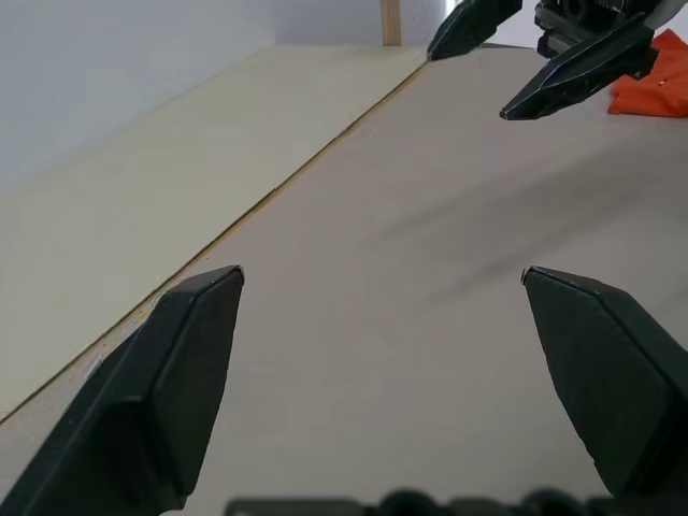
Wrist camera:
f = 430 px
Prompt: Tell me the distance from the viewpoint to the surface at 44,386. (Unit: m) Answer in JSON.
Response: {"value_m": 0.308}

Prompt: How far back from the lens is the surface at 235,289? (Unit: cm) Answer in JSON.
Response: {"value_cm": 9.5}

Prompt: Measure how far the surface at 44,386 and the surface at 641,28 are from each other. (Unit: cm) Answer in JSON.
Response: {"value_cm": 42.9}

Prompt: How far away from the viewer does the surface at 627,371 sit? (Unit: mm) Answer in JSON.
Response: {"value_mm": 68}

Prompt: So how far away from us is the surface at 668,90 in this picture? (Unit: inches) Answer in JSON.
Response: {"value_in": 18.0}

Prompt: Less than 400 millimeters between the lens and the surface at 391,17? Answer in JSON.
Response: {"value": false}

